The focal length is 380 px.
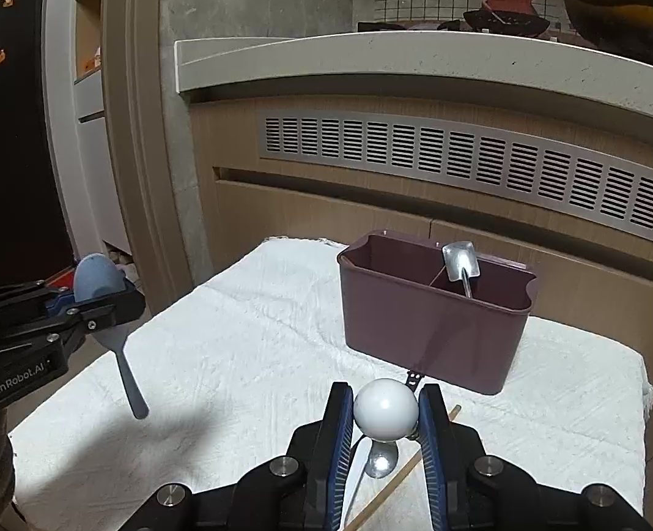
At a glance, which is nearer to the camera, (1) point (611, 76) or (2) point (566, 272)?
(1) point (611, 76)

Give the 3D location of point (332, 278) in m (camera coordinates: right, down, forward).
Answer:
(0.009, 0.019, 0.536)

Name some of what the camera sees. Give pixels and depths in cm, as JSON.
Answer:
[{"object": "maroon caddy", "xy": [430, 321], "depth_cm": 33.1}]

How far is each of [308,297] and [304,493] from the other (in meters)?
0.430

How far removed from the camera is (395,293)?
0.340 meters

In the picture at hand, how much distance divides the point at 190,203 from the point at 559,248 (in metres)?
0.681

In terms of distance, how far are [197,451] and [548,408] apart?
1.105ft

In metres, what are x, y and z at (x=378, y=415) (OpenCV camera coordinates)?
(0.015, 0.044, 0.105)

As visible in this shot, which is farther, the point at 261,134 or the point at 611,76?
the point at 261,134

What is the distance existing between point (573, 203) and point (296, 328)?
35.5 cm

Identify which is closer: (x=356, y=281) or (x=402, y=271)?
(x=356, y=281)

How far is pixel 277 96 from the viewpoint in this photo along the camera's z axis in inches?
21.38

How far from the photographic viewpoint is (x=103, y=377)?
0.384 meters

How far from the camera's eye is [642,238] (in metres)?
0.308

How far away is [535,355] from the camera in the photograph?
14.43 inches

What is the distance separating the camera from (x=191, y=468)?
282mm

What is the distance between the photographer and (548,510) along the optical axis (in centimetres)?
5.5

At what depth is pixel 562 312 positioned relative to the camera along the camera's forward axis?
1.327ft
